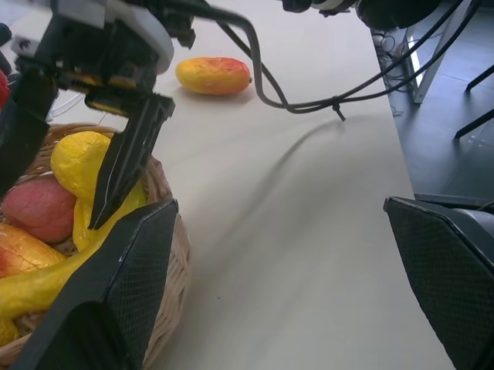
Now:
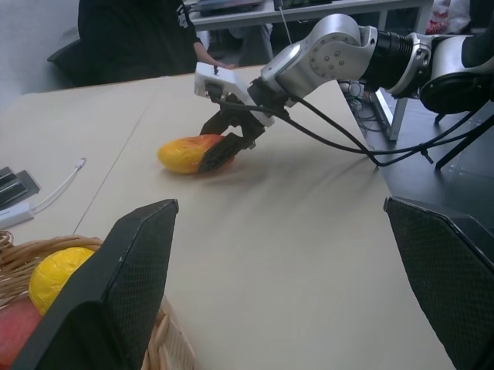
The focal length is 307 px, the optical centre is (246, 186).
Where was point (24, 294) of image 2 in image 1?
[46, 174]
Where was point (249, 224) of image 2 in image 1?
[254, 146]
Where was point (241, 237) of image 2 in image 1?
[244, 157]
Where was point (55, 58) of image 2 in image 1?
out of view
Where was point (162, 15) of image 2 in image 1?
out of view
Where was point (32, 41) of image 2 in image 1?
out of view
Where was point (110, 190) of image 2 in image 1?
hidden
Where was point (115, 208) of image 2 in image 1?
hidden
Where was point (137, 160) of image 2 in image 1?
hidden
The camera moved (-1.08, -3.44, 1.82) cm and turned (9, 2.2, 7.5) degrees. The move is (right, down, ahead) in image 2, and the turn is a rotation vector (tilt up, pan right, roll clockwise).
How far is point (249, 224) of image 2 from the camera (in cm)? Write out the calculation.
Match in image 1: (254, 146)
Lens distortion: small
With the camera's turn undone = (254, 146) rotated by (-9, -2.2, -7.5) degrees = (240, 194)
Shift in y = 194 - 224 = -30 px
Pixels from centre = 194 - 186 = 8 px
Depth = (focal length * move down - pixels from centre * move ahead) / shift = (307 * (-3.44) - 8 * 1.82) / (-30) = (-1056.08 - 14.56) / (-30) = -1070.64 / (-30) = 35.7 cm
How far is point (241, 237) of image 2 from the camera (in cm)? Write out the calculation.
Match in image 1: (244, 157)
Lens distortion: small
With the camera's turn undone = (244, 157) rotated by (-9, -2.2, -7.5) degrees = (232, 206)
Shift in y = 206 - 237 = -31 px
Pixels from centre = 206 - 186 = 20 px
Depth = (focal length * move down - pixels from centre * move ahead) / shift = (307 * (-3.44) - 20 * 1.82) / (-31) = (-1056.08 - 36.4) / (-31) = -1092.48 / (-31) = 35.2 cm
